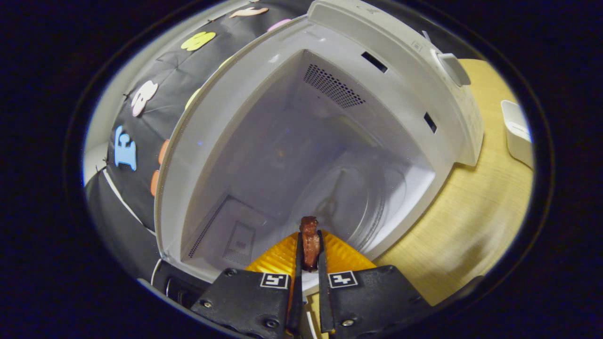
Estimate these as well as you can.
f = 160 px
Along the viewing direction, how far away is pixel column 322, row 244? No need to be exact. 11 cm from the camera.
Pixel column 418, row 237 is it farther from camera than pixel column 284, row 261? Yes.
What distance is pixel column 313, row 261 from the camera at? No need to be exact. Pixel column 313, row 261 sits about 9 cm away.
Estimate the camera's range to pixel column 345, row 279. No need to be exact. Depth: 6 cm.
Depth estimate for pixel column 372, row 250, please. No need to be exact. It's 14 cm away.
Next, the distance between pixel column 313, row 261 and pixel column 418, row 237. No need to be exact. That's roughly 14 cm.
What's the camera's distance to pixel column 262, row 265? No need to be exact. It's 8 cm away.
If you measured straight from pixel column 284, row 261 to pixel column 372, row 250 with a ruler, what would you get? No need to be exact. About 11 cm.
